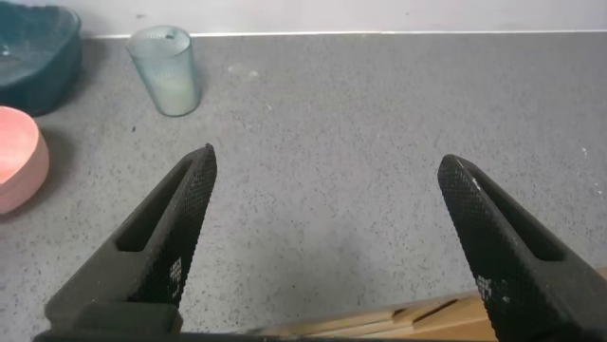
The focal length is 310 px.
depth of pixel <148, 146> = 448 millimeters
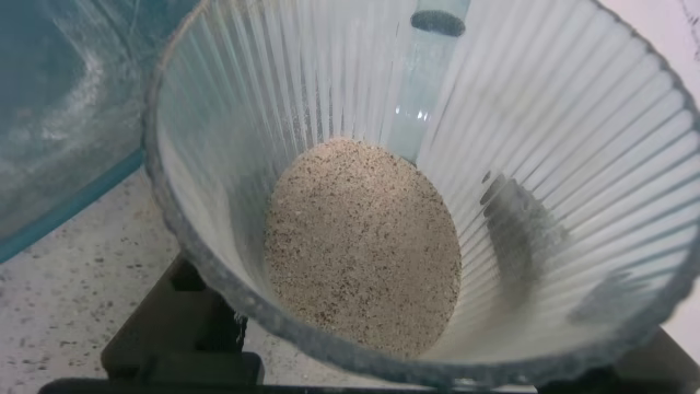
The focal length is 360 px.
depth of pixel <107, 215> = 196 millimeters
